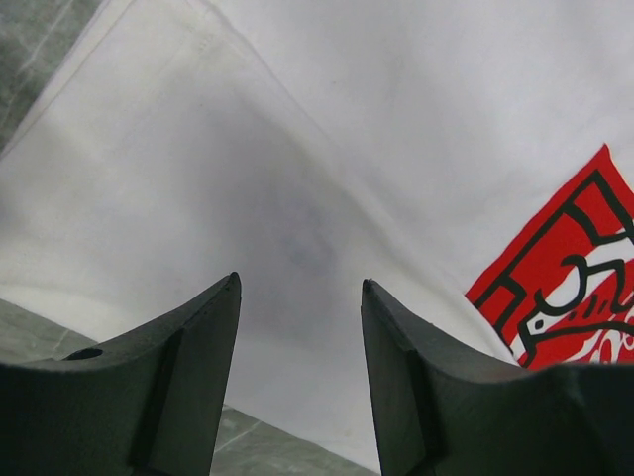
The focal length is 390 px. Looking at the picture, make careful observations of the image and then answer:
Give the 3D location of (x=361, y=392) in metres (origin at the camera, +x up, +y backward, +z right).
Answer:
(-0.092, -0.236, 0.028)

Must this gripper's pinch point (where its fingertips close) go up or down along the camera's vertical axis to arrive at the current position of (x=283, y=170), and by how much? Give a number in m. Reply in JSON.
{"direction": "up", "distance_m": 0.049}

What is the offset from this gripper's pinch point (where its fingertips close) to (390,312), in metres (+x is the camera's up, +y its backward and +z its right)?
(-0.002, 0.043, 0.027)

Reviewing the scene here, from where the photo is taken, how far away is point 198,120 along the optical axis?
6.18 inches

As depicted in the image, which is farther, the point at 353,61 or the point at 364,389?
the point at 364,389

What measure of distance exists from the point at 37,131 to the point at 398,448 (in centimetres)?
16.0

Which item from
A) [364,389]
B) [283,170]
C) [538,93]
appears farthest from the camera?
[364,389]

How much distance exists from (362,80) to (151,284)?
131 millimetres

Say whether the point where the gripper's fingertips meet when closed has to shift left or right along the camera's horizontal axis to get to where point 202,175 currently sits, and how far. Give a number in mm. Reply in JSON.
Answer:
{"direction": "left", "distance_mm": 42}

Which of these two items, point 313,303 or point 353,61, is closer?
point 353,61

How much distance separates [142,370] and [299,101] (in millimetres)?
130

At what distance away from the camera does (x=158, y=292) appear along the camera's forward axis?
0.178m

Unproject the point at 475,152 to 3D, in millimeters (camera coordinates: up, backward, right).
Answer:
(46, -199, 82)

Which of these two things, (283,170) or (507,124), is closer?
(283,170)

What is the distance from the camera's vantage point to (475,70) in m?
0.183

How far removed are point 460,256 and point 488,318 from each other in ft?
0.180

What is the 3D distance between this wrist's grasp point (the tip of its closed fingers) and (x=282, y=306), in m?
0.053

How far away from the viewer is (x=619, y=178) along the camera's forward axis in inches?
9.25

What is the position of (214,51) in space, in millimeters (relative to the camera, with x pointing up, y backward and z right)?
(74, -150, -39)

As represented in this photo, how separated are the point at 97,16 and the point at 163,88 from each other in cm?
3.1

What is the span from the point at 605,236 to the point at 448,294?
0.387ft

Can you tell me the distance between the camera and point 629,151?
0.753ft

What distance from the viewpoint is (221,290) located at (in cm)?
12.6

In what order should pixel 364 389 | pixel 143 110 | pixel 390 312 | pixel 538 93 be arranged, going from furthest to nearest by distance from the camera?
pixel 364 389 > pixel 538 93 > pixel 143 110 > pixel 390 312

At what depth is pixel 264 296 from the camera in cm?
19.4

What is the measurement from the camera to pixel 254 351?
0.668 ft

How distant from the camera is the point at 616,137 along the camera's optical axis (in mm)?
223
